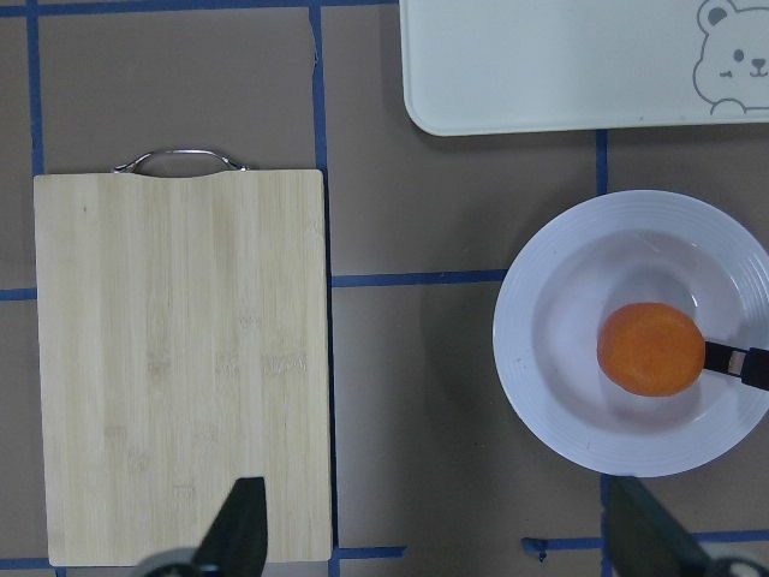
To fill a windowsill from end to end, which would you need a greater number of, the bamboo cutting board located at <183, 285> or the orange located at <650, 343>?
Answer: the orange
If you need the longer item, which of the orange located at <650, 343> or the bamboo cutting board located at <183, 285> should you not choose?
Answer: the orange
